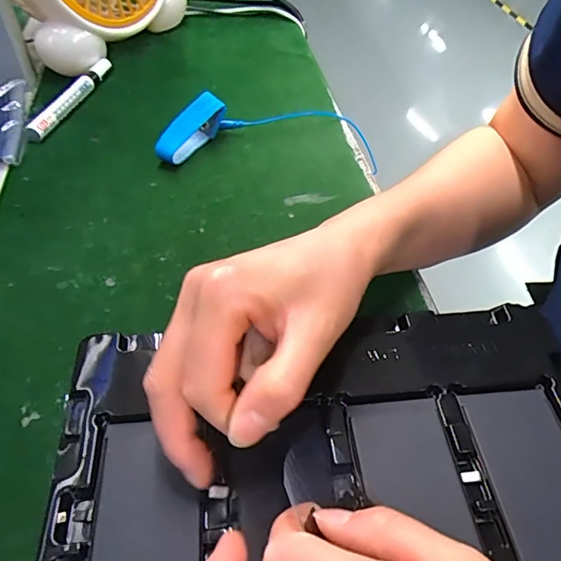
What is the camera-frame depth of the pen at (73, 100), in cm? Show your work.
Edge pixels: (27, 139), (109, 60)
Actual size parallel to the image plane ≈ 11.0 cm
Size in pixels = √((109 − 27)² + (139 − 60)²) = 114 px
Focal length ≈ 470 px
Depth = focal length × actual size ÷ size in pixels = 470 × 11.0 ÷ 114 = 45.4 cm
